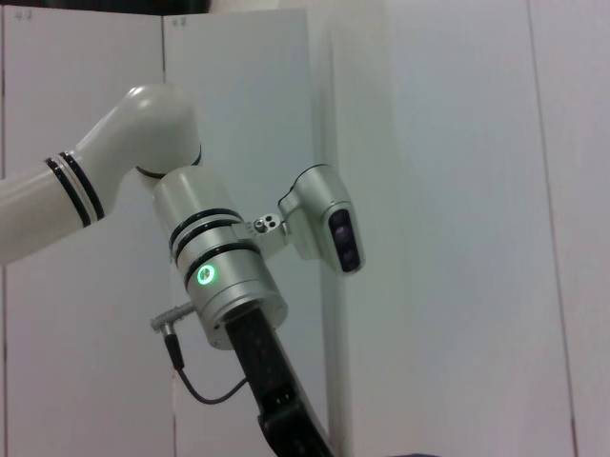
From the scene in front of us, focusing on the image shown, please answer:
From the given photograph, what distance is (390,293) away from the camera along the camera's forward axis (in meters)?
1.063

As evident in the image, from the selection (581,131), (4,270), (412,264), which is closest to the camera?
(581,131)

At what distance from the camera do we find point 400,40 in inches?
39.81

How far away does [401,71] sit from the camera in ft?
3.305

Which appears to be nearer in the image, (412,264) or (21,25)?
(412,264)

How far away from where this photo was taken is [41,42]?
4.660 ft

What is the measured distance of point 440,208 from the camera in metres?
0.873

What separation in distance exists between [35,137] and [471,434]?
46.29 inches

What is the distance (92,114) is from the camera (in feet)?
4.667

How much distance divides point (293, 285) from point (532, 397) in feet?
2.527

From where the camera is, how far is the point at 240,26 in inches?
58.71

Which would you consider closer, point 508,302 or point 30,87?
point 508,302

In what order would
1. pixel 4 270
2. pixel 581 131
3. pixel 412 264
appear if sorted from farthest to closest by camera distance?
1. pixel 4 270
2. pixel 412 264
3. pixel 581 131

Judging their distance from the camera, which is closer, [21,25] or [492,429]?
[492,429]

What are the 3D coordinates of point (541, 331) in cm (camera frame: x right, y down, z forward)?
(26.0, 11.4, 65.6)

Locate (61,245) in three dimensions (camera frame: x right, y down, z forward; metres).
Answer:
(-0.590, 0.035, 1.375)

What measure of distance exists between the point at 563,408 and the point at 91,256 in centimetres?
110.3

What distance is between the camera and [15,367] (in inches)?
51.97

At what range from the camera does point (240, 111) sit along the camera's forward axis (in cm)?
146.0

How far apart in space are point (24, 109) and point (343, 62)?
0.771 m

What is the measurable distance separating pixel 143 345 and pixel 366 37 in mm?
853

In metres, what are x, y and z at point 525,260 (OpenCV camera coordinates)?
(0.251, 0.035, 0.681)
